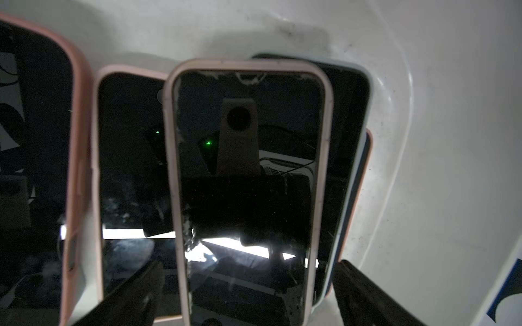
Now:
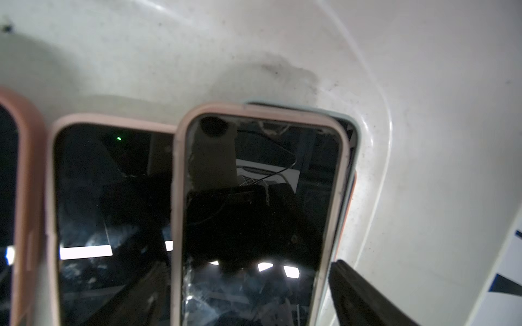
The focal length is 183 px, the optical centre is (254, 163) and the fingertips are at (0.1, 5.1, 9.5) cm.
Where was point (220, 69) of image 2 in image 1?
[236, 30]
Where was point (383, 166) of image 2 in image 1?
[404, 134]
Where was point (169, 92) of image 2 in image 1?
[191, 51]
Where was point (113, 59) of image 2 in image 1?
[144, 19]
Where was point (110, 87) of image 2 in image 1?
[141, 45]
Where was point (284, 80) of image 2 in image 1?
[297, 40]
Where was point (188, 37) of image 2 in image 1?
[207, 0]
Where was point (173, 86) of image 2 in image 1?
[194, 46]
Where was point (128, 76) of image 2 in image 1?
[156, 35]
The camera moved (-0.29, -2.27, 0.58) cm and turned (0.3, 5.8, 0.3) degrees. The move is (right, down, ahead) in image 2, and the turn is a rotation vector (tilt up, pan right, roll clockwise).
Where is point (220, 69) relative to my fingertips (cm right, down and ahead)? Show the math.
Same point in image 1: (236, 30)
Lens distortion: small
Without the rotation = (236, 30) rotated by (-0.3, -5.8, -0.3) degrees = (216, 30)
Shift in y = 30 − 69 = -39 px
Pixels from centre = 30 − 163 = -133 px
Depth = (focal length × move down − pixels from centre × move ahead) / shift = (183 × (-2.27) − (-133) × 0.58) / (-39) = (-415.41 − (-77.14)) / (-39) = -338.27 / (-39) = 8.7 cm
Right of the camera ≈ -1.6 cm
Down from the camera ≈ -4.1 cm
From the fingertips = (right, down, depth) − fingertips = (-1.6, -4.1, 8.7) − (0.1, 5.1, 9.5) = (-1.7, -9.2, -0.8) cm
Would closing now pinch that exact spot? no
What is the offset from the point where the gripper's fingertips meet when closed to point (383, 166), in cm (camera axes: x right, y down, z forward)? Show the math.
Same point in image 1: (404, 134)
Lens distortion: small, but non-square pixels can throw off triangulation
Depth ≈ 14.5 cm
Right of the camera = (x − centre x) × depth / focal length = (383 − 254) × 14.5 / 183 = 10.2 cm
Down from the camera = (y − centre y) × depth / focal length = (166 − 163) × 14.5 / 183 = 0.2 cm
From the fingertips = (right, down, depth) − fingertips = (10.2, 0.2, 14.5) − (0.1, 5.1, 9.5) = (10.1, -4.9, 5.0) cm
Would closing now pinch that exact spot? no
